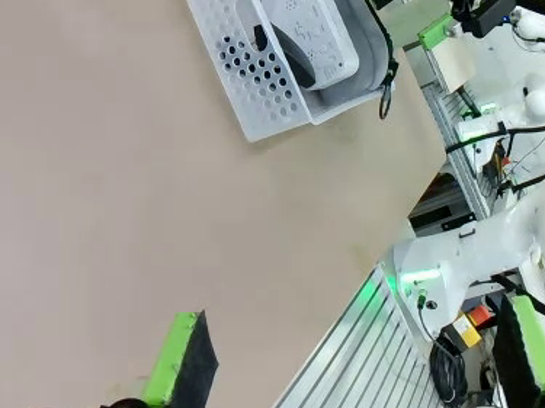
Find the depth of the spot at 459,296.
Estimated at 101.7 centimeters.
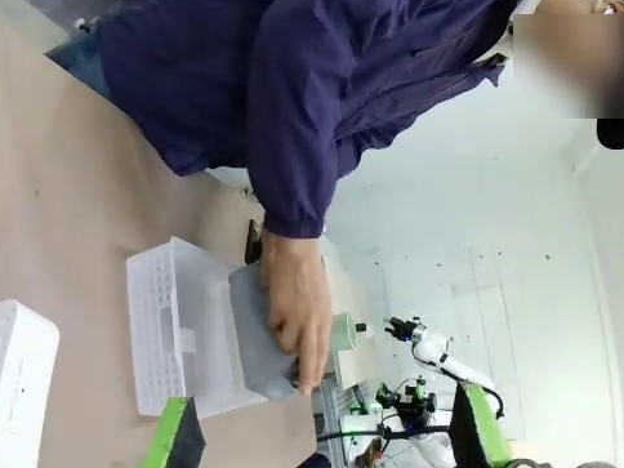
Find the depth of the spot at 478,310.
Estimated at 346.3 centimeters.
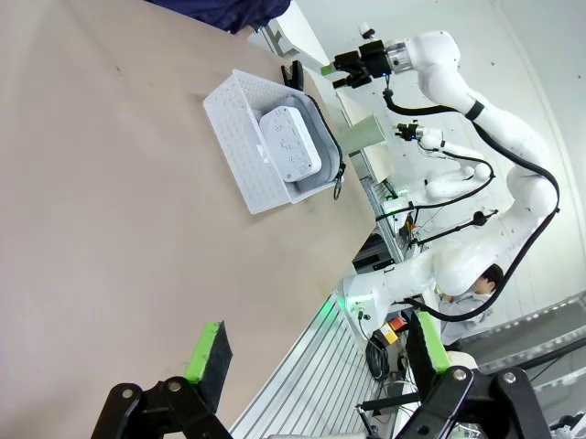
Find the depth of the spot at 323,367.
Estimated at 78.0 centimeters.
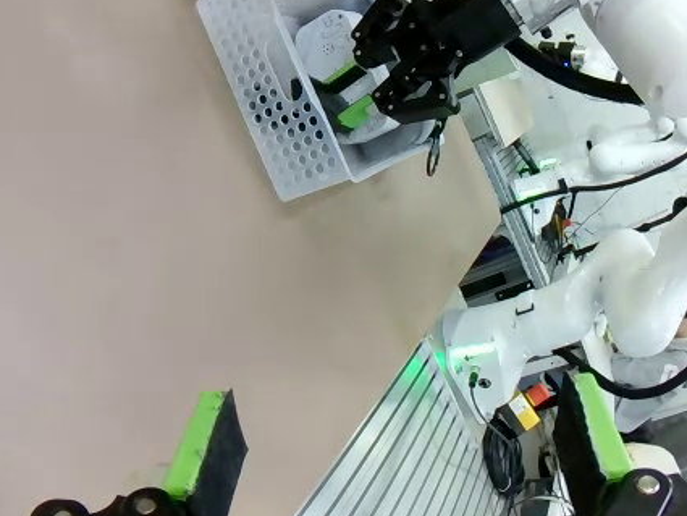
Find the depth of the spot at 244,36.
Estimated at 45.2 centimeters.
